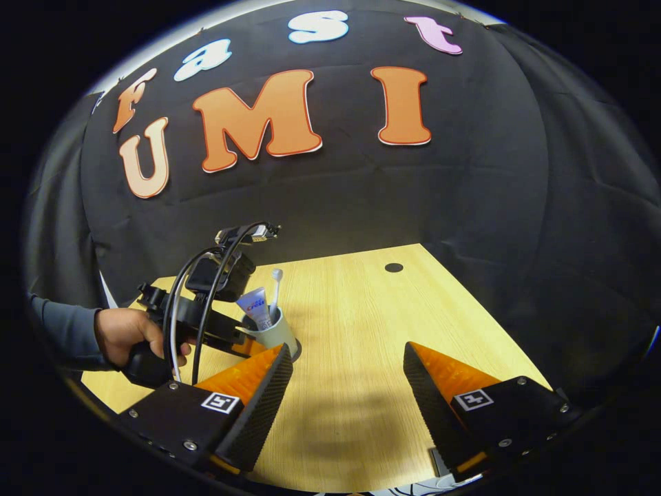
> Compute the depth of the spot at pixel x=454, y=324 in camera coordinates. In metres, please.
around 0.368 metres
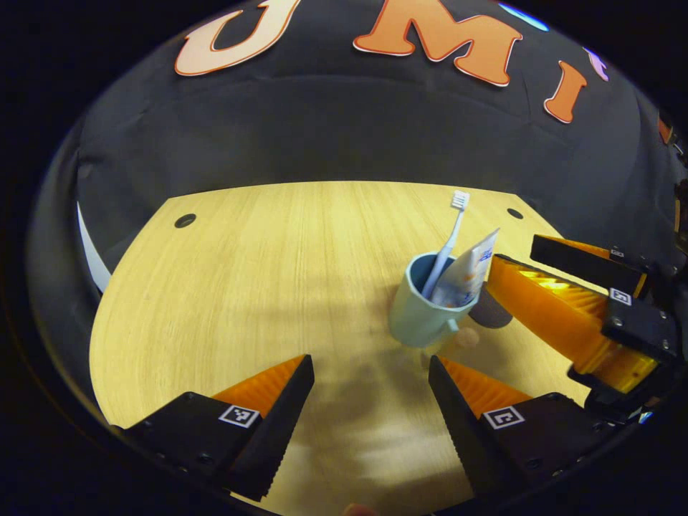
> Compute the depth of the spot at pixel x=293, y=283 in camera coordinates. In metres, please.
around 0.320 metres
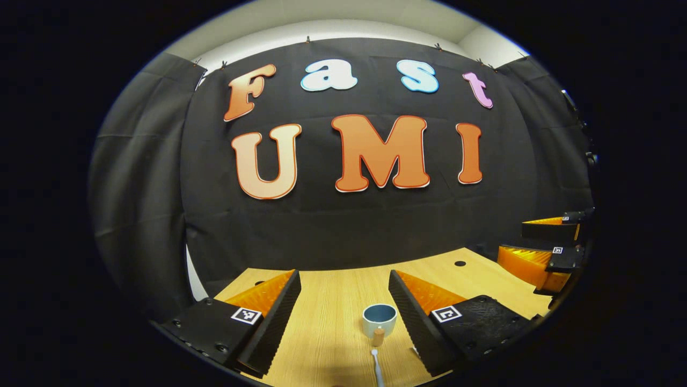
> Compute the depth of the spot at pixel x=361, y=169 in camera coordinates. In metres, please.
around 0.650 metres
